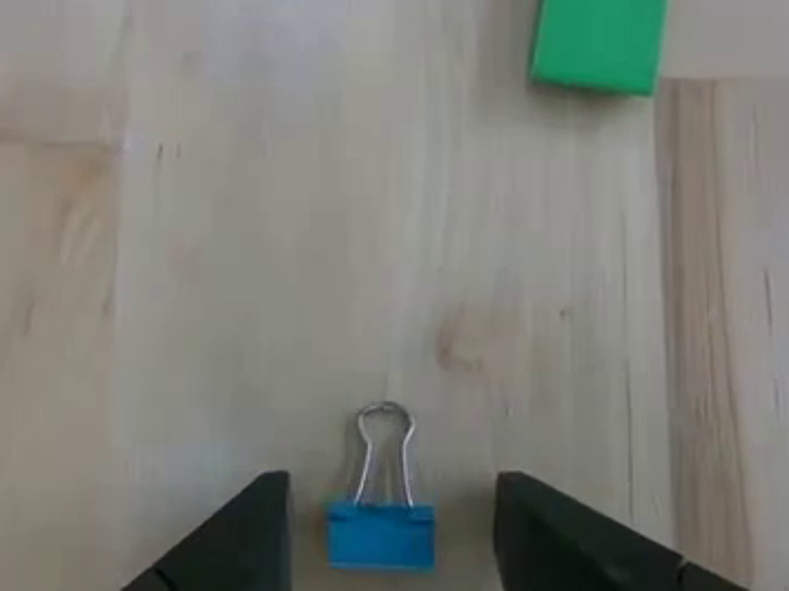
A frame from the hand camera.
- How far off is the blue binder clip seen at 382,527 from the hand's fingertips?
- 0.3 in
